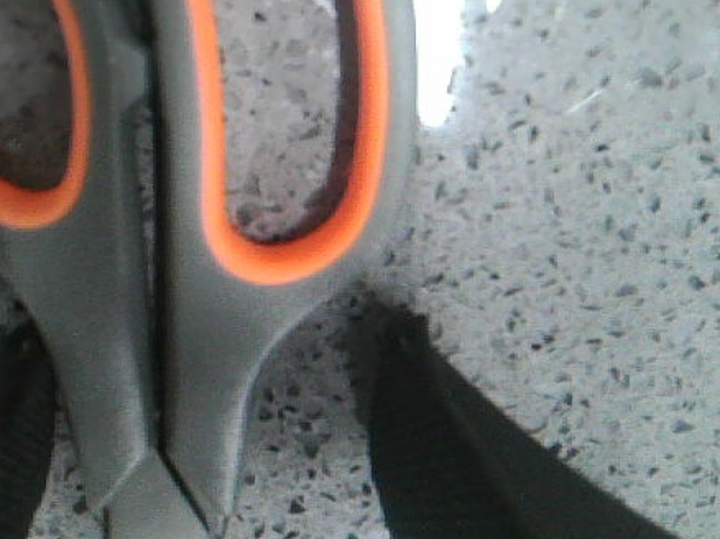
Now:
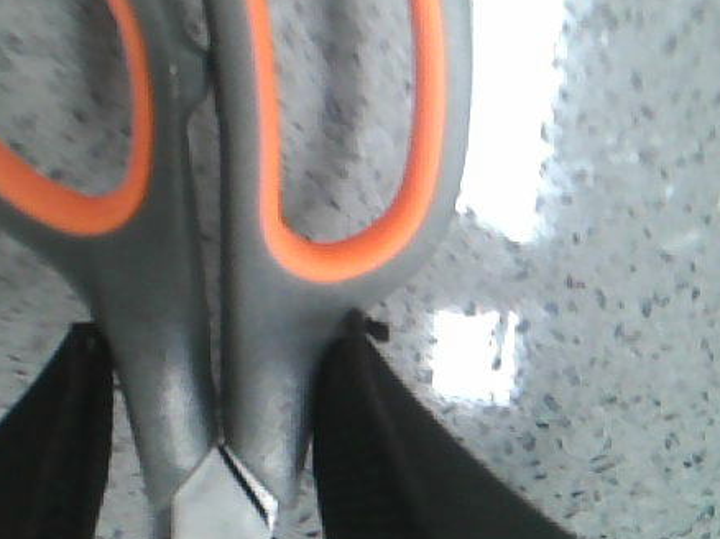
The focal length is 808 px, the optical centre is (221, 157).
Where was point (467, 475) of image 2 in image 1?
on the gripper
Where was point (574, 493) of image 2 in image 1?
hidden
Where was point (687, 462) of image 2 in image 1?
[538, 345]
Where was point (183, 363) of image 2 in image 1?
moved
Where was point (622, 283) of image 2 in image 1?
[442, 130]
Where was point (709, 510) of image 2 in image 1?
[568, 399]
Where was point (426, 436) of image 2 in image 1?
on the gripper
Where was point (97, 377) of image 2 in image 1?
on the gripper
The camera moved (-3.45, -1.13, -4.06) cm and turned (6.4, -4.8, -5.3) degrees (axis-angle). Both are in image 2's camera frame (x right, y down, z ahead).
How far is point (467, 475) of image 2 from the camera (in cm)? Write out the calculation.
Same point in image 1: it moves with the camera, so can't triangulate
Depth by eye ≈ 7.9 cm
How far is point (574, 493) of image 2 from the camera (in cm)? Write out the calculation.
Same point in image 1: hidden, so can't triangulate
Depth by eye ≈ 16.1 cm
